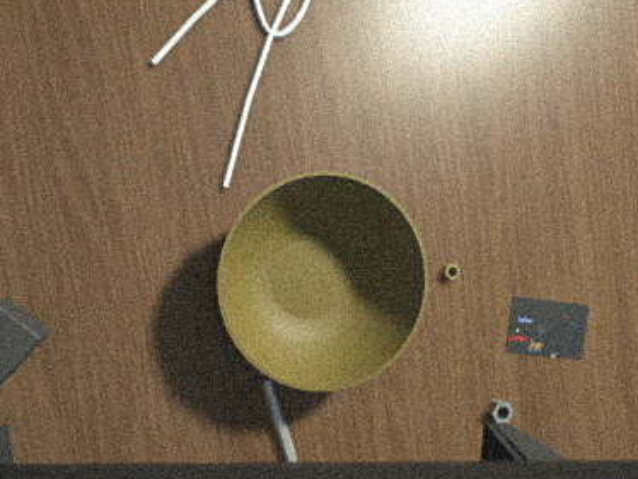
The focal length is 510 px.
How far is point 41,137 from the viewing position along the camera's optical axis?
37.8 centimetres

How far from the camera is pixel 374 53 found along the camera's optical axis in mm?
462

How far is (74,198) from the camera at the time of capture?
384mm

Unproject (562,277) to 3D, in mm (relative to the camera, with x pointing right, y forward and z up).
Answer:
(232, 516, -38)

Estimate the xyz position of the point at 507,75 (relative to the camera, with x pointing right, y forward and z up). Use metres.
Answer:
(0.170, 0.501, 0.148)

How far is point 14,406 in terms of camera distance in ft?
1.20

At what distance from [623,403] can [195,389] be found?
1.408ft

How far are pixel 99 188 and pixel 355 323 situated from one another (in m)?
0.23

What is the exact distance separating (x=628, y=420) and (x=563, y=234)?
0.20 m

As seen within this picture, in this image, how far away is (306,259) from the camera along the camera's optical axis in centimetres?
43.5

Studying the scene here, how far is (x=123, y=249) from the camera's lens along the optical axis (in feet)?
1.29

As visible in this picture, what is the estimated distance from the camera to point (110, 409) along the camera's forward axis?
38.7 centimetres

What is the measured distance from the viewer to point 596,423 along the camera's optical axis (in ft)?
1.73

